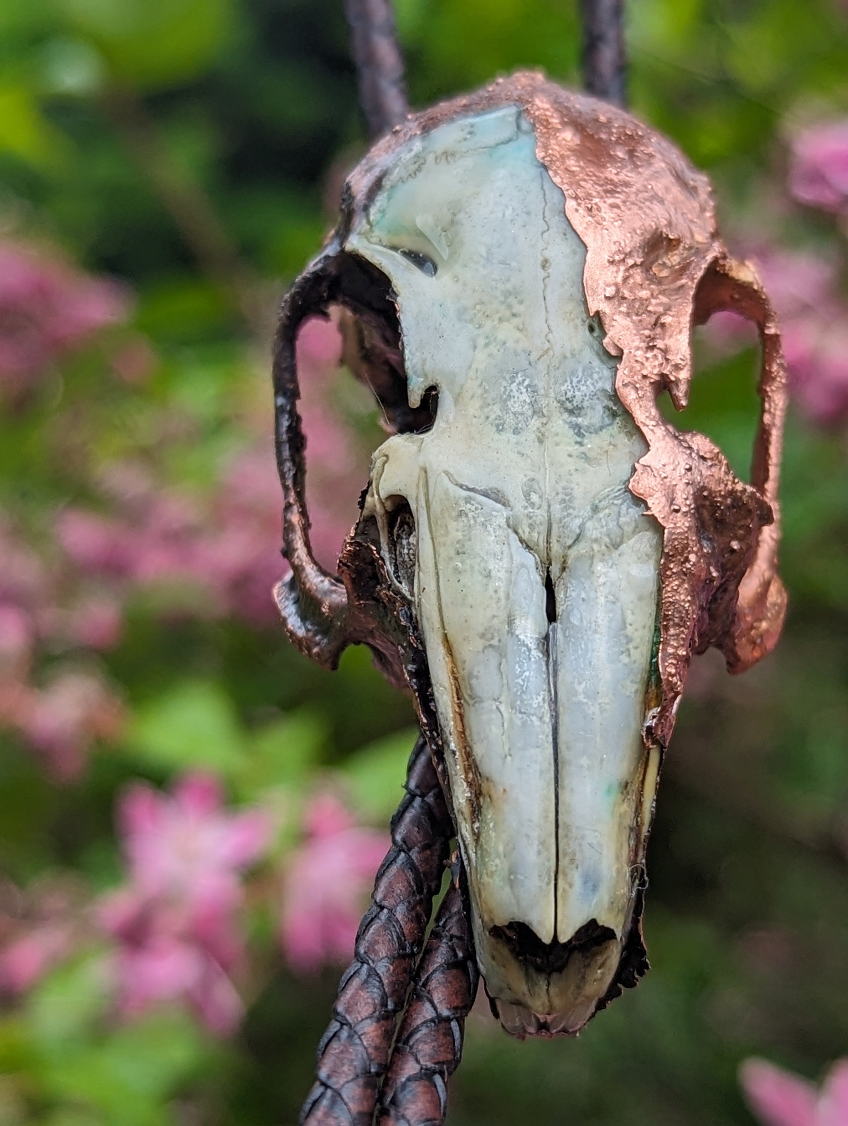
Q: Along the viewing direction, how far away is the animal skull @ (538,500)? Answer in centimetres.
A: Looks like 10.1 centimetres.
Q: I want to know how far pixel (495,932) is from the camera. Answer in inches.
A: 3.8 inches.
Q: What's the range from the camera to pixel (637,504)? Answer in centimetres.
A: It's 10.1 centimetres away.
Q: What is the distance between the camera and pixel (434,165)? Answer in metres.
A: 0.114 metres, roughly.
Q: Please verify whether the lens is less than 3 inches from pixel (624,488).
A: no
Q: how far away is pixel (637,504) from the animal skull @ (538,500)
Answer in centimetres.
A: I'd say 0.6 centimetres.
